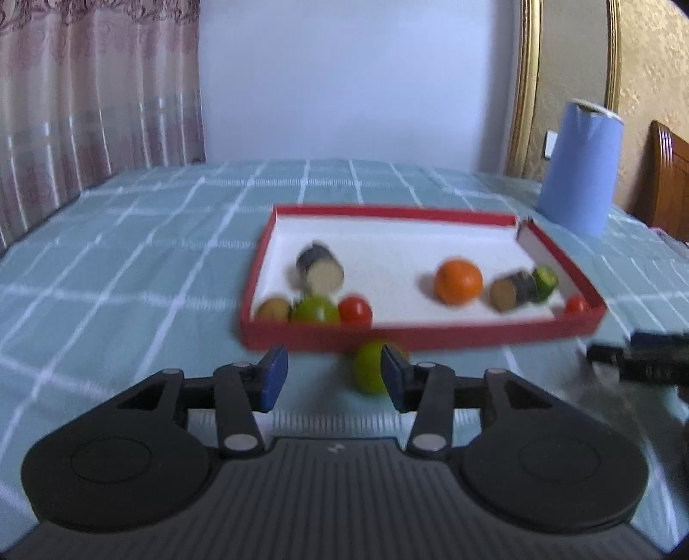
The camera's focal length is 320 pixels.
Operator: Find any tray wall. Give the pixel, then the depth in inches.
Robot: [473, 334], 8.1 inches
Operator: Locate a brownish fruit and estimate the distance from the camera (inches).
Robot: [273, 309], 8.5 inches
